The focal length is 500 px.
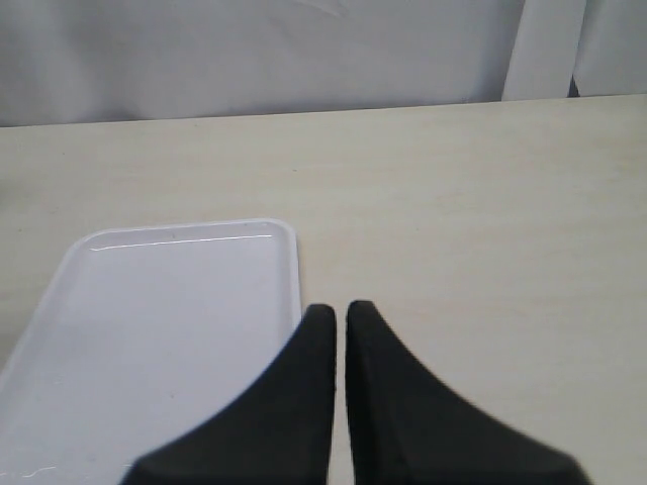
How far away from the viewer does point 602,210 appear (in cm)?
48.2

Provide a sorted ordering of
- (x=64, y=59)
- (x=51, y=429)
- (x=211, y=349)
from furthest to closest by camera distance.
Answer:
(x=64, y=59)
(x=211, y=349)
(x=51, y=429)

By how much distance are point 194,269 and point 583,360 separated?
0.995 ft

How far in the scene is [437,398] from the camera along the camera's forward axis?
7.3 centimetres

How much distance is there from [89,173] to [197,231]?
0.20 meters

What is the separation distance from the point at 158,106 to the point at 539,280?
553mm

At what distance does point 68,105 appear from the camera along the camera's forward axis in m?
0.70

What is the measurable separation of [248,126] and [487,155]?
31.1 cm

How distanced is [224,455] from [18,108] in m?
0.78

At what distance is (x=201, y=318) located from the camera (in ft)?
1.25

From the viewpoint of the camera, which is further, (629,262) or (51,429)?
(629,262)

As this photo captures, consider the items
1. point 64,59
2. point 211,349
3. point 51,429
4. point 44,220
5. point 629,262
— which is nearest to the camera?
point 51,429

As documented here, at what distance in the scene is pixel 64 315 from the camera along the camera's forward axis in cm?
38.5

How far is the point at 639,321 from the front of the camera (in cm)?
36.6

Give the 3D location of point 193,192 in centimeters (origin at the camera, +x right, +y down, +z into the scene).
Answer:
(-13.8, -3.2, 53.6)

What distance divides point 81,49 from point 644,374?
2.301 ft

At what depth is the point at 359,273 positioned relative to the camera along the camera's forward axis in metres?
0.42

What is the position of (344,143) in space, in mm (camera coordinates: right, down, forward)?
(27, -98, 624)

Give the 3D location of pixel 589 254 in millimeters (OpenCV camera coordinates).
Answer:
(229, 28, 430)

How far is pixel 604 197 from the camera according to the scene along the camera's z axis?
19.77 inches

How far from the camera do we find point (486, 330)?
36.2 cm

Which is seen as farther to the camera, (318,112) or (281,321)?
(318,112)
